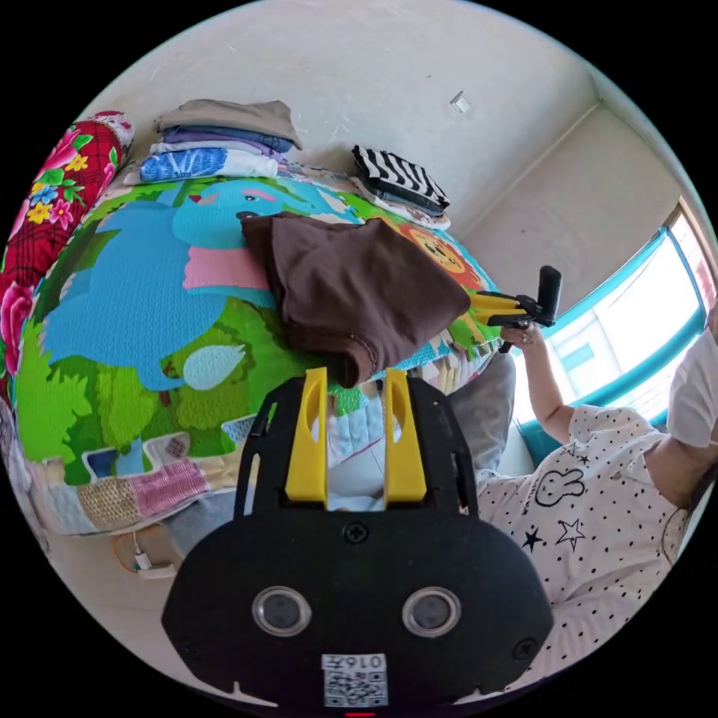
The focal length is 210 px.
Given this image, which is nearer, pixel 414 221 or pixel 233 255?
pixel 233 255

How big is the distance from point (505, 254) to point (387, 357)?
2.319 m

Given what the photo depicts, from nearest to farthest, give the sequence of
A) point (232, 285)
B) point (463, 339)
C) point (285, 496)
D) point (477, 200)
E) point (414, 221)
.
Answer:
1. point (285, 496)
2. point (232, 285)
3. point (463, 339)
4. point (414, 221)
5. point (477, 200)

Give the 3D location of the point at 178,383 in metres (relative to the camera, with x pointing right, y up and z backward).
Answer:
(-0.204, -0.020, -0.178)

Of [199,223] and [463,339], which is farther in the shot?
[463,339]

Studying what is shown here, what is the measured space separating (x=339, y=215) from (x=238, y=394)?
0.627 m

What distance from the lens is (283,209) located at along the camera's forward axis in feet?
1.454

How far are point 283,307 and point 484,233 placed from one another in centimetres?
246.8

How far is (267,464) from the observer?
6.6cm

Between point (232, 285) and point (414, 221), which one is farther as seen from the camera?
point (414, 221)

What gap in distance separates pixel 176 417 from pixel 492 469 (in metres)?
0.823

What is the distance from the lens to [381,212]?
778 millimetres

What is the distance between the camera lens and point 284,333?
27.6 centimetres

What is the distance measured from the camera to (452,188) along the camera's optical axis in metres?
1.273

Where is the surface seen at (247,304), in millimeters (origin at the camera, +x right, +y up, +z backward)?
(-164, 85, -264)

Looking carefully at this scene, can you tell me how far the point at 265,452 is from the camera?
70mm

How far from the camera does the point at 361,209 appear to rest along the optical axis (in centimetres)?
69.0

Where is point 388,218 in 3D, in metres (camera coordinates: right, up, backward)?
(0.108, 0.612, -0.753)

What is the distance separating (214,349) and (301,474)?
22.6cm

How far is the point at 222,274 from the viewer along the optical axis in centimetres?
26.5

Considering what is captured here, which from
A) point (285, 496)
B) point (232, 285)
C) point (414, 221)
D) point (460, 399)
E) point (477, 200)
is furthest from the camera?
point (477, 200)

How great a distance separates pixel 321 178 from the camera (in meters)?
0.766

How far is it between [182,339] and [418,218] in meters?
1.136
